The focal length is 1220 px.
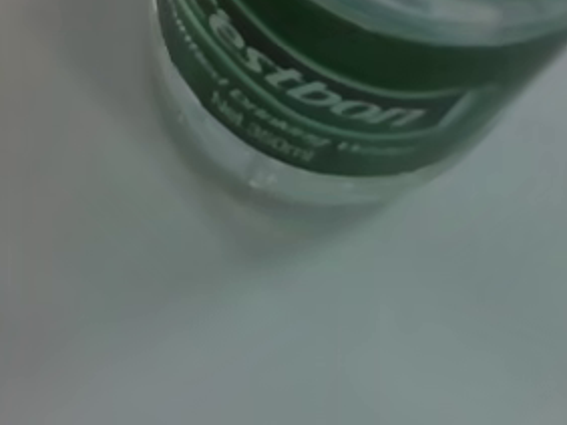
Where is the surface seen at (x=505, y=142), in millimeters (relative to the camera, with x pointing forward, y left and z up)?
(219, -40, 13)

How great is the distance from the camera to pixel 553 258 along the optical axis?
0.215 metres

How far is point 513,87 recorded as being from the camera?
0.504 ft

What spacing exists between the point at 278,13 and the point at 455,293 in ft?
0.282

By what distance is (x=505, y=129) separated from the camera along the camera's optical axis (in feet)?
0.721

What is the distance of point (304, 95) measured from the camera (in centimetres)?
15.6

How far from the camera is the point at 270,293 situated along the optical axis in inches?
8.14

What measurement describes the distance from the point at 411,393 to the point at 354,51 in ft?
0.276

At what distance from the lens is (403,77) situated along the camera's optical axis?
143mm

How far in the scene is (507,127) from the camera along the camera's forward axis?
8.66 inches

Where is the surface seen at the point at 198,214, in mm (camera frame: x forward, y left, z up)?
(208, 15, 0)

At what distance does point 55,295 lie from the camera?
20.2 cm

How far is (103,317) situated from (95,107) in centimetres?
3.6

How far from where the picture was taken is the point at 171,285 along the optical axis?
0.205 metres

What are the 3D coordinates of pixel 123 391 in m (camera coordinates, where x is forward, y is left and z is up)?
(0.199, 0.026, -0.029)

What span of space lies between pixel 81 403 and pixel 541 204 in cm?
8.7
